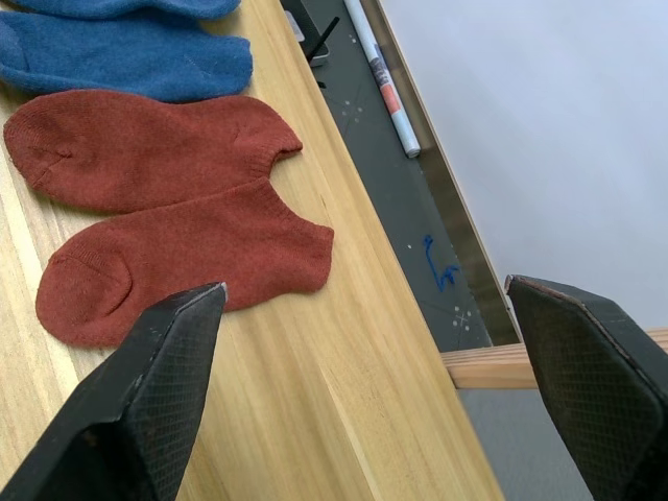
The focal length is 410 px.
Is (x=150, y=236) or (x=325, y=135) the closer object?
(x=150, y=236)

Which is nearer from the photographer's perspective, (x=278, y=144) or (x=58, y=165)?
(x=58, y=165)

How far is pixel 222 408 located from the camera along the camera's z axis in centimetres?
23.0

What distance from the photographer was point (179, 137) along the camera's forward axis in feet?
0.867

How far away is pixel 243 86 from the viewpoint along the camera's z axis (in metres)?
0.310

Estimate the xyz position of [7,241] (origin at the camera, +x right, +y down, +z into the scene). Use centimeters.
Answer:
(-17.2, -0.3, 21.0)

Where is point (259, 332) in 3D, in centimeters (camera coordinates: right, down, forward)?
(-4.8, 5.2, 25.2)

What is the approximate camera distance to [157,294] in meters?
0.230

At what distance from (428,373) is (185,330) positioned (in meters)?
0.249

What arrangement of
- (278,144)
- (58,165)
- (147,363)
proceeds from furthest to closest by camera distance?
(278,144) → (58,165) → (147,363)

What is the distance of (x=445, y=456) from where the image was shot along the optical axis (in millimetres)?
279

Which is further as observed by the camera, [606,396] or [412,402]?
[412,402]

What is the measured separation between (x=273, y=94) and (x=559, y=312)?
0.965ft

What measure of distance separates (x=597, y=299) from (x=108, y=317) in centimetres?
22.1

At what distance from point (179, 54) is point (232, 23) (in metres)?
0.062

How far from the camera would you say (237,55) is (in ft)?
1.009

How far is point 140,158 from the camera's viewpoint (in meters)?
0.248

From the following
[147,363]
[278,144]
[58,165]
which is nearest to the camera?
[147,363]

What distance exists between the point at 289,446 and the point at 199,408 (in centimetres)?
17.6

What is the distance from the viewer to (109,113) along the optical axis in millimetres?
243

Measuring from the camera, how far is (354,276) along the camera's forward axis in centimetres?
29.0

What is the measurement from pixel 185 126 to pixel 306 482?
0.234 meters

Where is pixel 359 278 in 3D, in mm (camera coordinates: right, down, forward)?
(16, 22, 292)
